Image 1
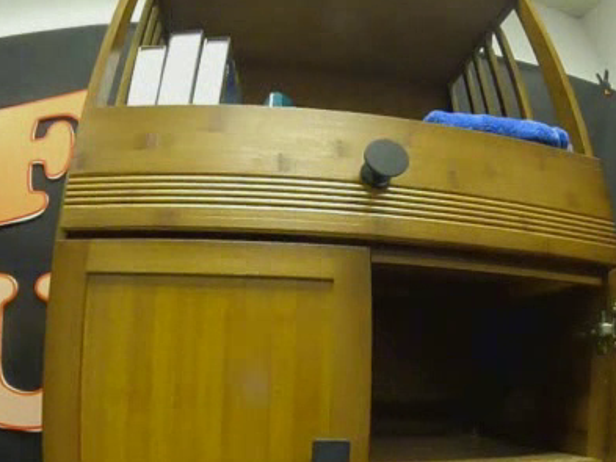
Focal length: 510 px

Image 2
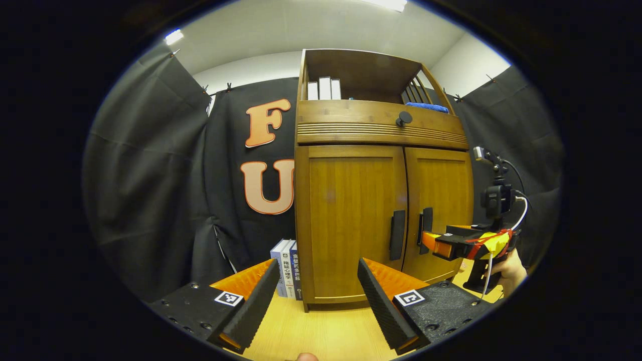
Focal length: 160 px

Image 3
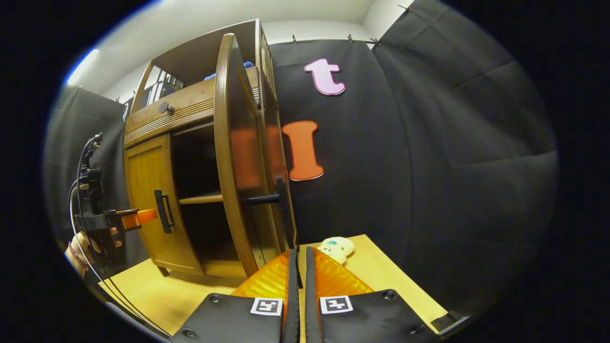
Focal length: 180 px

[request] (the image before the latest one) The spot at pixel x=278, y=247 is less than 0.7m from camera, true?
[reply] Yes
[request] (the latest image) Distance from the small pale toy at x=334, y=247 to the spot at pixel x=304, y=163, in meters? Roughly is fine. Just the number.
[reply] 0.40
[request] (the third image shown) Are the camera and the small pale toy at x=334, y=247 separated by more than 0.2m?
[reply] Yes
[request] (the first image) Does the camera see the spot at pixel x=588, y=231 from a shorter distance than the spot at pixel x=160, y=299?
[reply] No
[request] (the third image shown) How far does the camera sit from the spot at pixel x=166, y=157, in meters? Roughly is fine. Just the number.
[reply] 0.34
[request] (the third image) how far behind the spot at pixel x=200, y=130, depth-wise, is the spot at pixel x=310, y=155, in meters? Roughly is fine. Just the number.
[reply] 0.35
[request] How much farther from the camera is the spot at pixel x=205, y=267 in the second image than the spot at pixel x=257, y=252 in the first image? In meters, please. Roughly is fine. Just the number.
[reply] 0.17
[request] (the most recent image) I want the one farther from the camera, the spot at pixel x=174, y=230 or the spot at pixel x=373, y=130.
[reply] spot at pixel x=373, y=130
